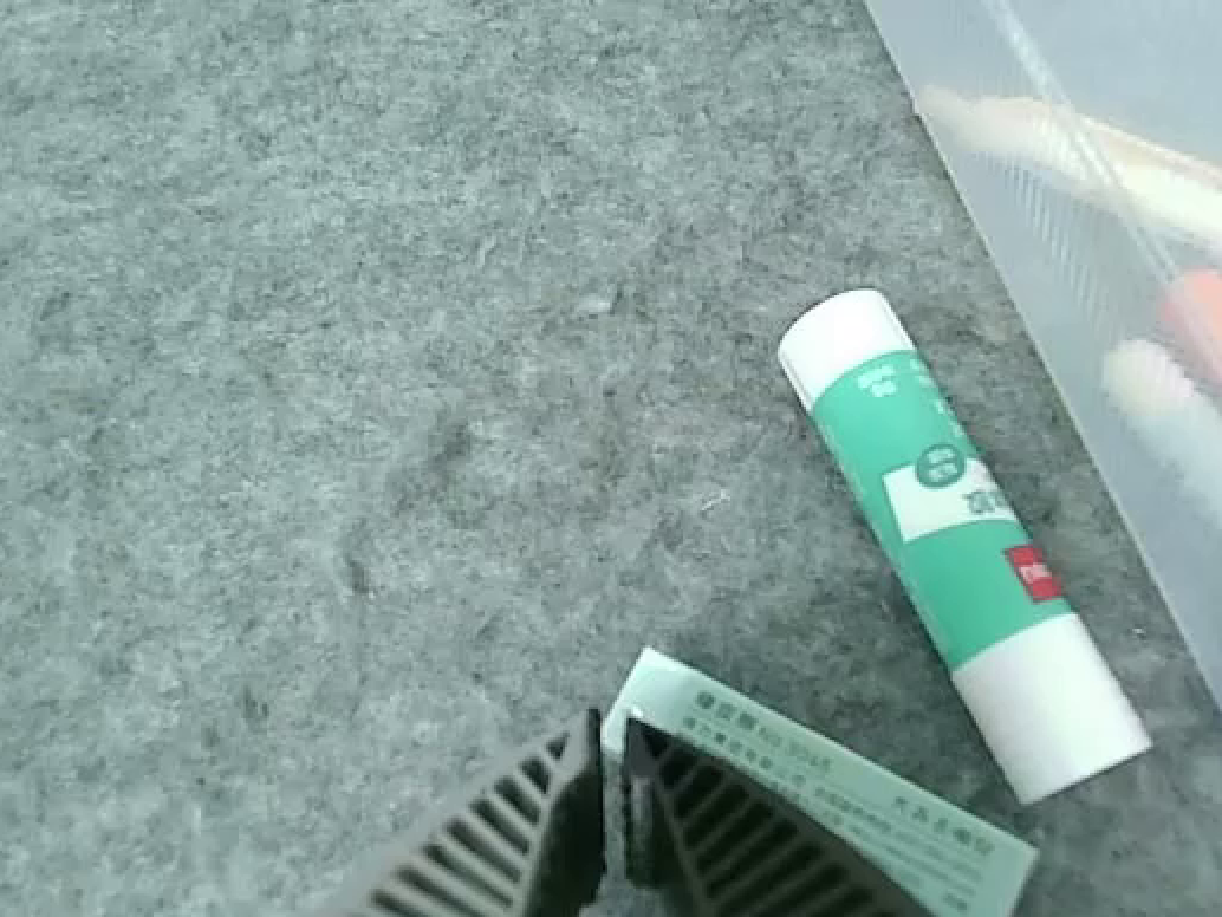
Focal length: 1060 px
- the glue stick at (x=1041, y=696) long side: 3 in
